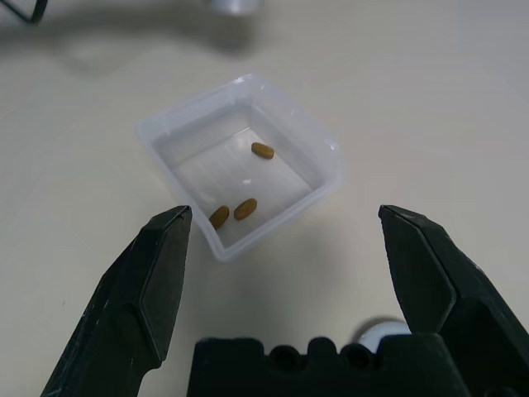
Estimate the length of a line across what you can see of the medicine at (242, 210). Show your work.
Physical size ≈ 1.6 cm
Edges: (233, 217), (256, 202)
Size in pixels = sqrt((256 - 233)^2 + (217 - 202)^2) = 27 px
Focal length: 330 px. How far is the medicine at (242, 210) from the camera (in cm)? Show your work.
Depth = focal length * physical size / size in pixels = 330 * 1.6 / 27 = 19.6 cm
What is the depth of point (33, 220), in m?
0.200
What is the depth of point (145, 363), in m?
0.080
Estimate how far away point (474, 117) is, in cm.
24.3
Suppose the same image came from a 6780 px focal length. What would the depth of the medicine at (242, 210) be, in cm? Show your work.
Depth = focal length * physical size / size in pixels = 6780 * 1.6 / 27 = 401.8 cm
